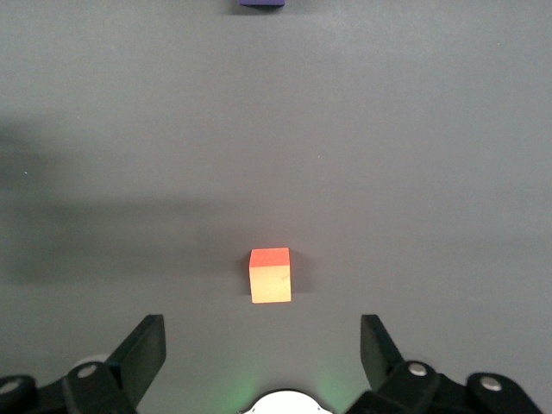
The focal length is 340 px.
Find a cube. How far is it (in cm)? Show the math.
Pixel: (269, 263)
Edge pixels: (268, 248), (271, 302)
Apparent size = sqrt((271 - 268)**2 + (302 - 248)**2) = 54 px
Actual size ~ 8.5 cm
Depth = focal length * actual size / apparent size = 340 * 8.5 / 54 = 53.5 cm
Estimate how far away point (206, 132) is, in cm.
48.8
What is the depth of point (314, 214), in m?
0.530
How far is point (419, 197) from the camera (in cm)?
52.3
